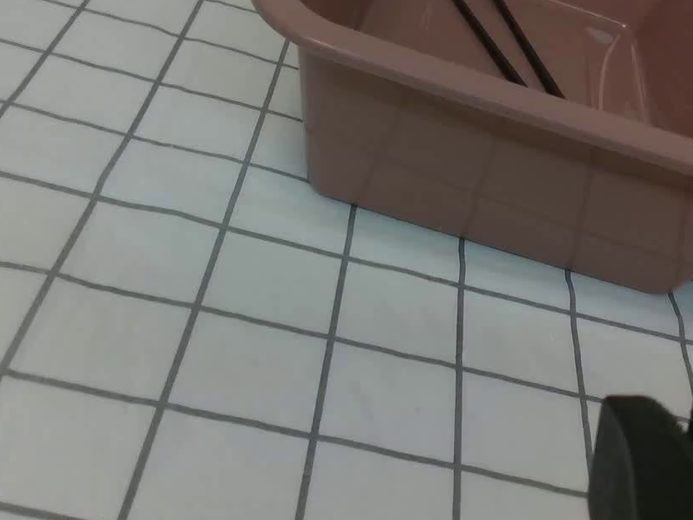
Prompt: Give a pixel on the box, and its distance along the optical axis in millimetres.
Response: (510, 176), 276 mm

